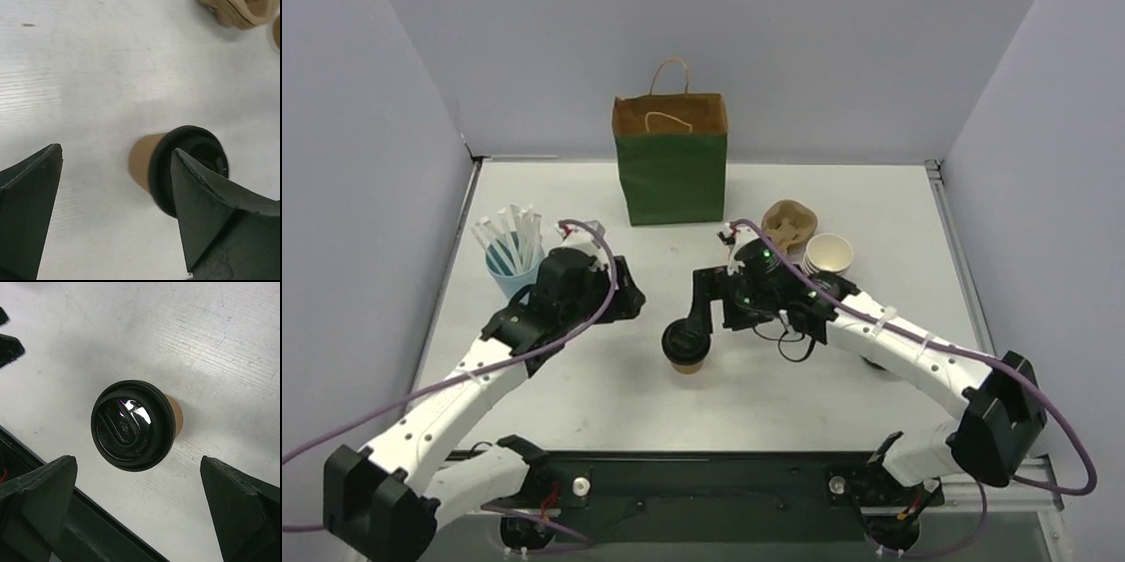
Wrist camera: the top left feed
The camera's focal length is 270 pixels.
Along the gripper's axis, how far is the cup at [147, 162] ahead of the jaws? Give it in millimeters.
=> Around 56 millimetres.
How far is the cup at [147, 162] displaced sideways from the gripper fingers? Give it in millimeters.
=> Right by 27 millimetres.
